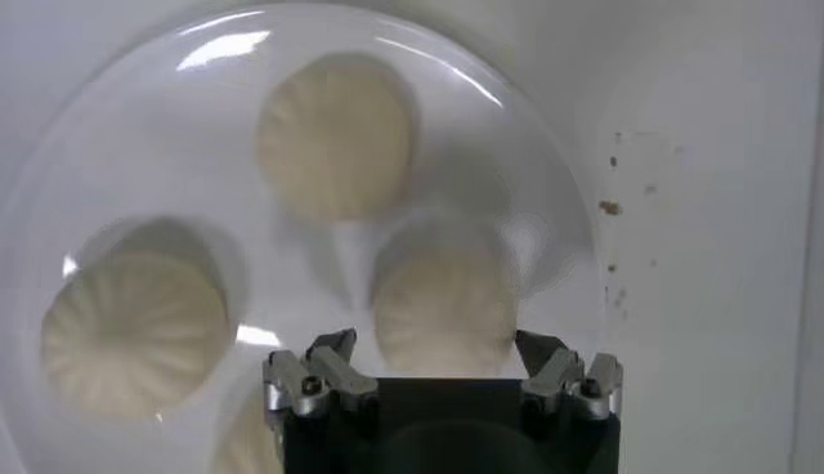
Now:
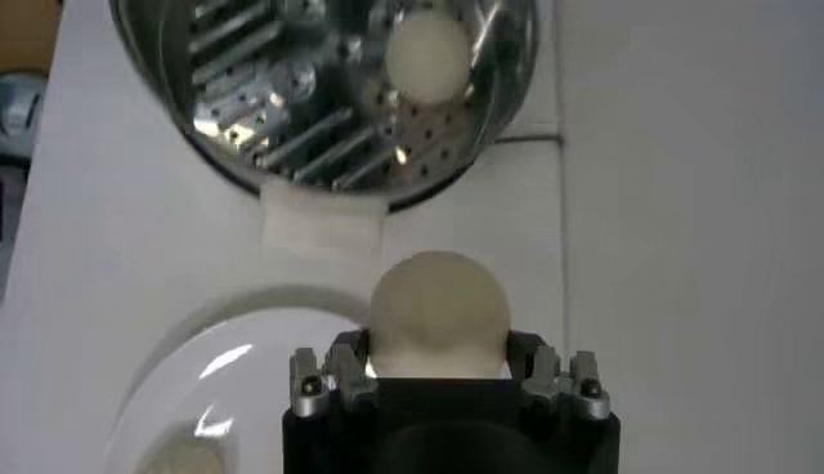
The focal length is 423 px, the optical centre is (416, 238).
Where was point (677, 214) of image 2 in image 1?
out of view
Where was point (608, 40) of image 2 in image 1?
out of view
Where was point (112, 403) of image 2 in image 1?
[10, 184]
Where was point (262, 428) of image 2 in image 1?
[284, 243]
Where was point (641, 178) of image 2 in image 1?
out of view
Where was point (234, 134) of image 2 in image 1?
out of view
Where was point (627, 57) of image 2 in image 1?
out of view
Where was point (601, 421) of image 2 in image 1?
on the gripper
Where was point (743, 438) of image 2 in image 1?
out of view
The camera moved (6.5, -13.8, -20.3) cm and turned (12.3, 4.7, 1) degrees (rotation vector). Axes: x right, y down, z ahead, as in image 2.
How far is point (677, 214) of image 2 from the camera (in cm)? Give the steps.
Same point in image 1: out of view, so can't triangulate
Depth by eye ≈ 58.4 cm
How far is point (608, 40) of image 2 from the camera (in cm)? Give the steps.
Same point in image 1: out of view, so can't triangulate
Depth by eye ≈ 60.7 cm
